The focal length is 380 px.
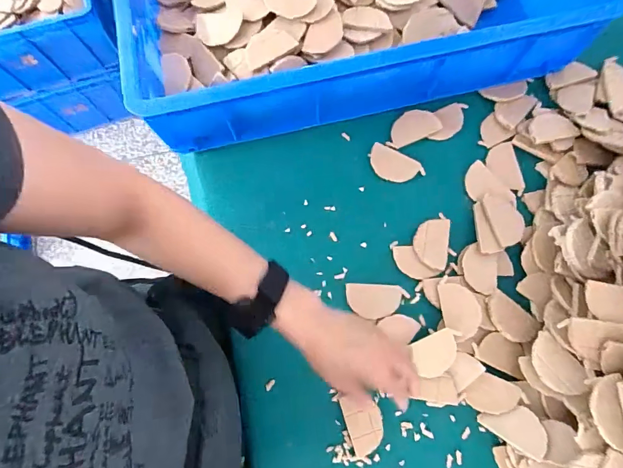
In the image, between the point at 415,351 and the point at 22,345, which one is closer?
the point at 22,345

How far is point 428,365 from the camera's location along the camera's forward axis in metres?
0.448

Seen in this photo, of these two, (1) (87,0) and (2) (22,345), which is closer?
(2) (22,345)

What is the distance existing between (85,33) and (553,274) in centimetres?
126.8

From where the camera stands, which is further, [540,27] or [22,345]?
[540,27]

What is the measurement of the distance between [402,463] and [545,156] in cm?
43.4

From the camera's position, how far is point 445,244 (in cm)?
49.7

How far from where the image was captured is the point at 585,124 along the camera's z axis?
508mm

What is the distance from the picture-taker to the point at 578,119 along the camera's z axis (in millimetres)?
513

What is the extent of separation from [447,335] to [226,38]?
0.468 metres

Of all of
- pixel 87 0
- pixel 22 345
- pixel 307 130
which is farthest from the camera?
pixel 87 0

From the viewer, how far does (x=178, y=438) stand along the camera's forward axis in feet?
0.898

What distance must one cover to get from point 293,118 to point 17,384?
0.434m

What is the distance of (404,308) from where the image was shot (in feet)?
1.586

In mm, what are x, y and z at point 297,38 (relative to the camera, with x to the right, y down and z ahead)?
(-18, -251, 489)

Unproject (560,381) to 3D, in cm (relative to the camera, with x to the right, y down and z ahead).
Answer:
(27.5, 16.3, 42.0)

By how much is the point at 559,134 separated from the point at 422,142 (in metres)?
0.182

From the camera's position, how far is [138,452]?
215 millimetres

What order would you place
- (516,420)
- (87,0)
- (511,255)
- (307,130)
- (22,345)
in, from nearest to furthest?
(22,345)
(516,420)
(511,255)
(307,130)
(87,0)

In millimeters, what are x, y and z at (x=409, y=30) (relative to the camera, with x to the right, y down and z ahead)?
(137, -286, 534)

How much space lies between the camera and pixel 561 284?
0.459 metres

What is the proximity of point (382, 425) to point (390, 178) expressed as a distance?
0.314m

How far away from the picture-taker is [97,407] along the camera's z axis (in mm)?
176
